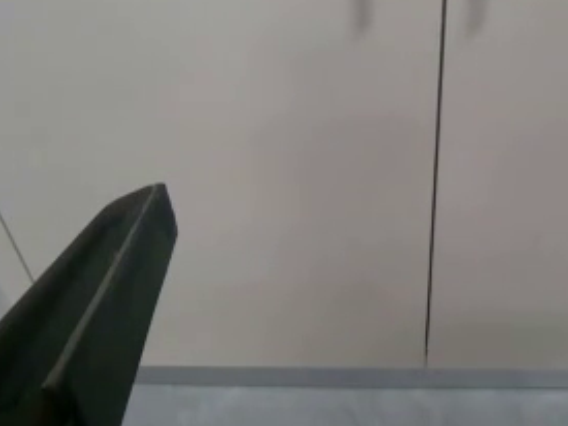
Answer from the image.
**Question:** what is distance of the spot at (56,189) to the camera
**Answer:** 25.1 in.

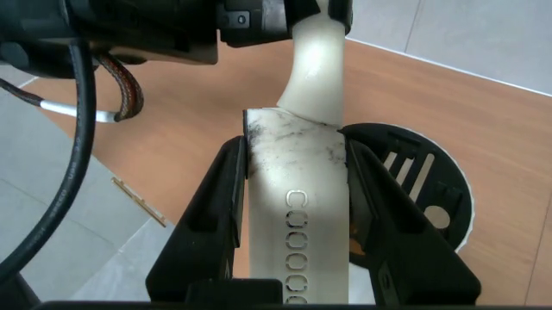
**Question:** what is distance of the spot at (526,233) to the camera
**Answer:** 15.5 in.

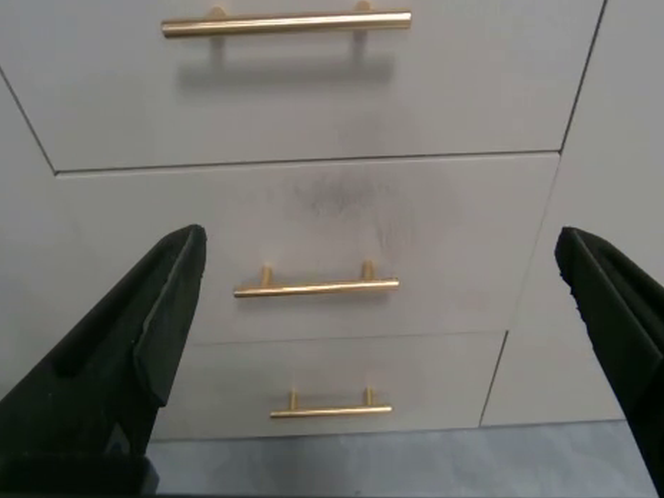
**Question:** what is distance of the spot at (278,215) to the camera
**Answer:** 16.7 in.

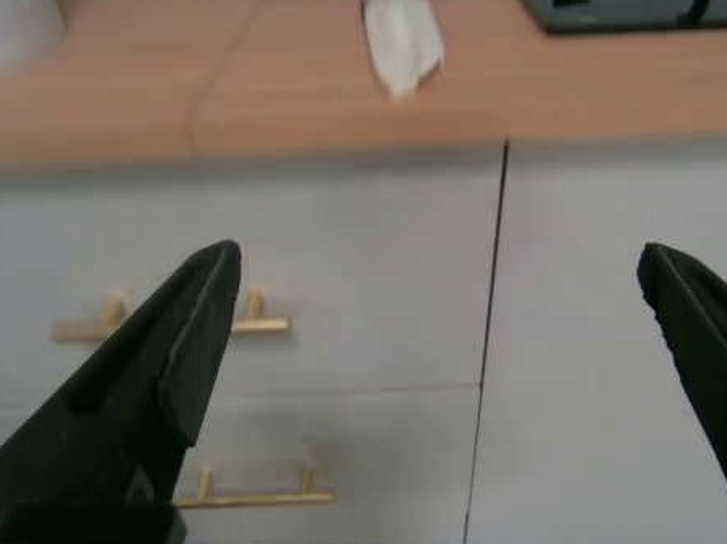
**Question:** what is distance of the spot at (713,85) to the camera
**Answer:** 10.3 in.

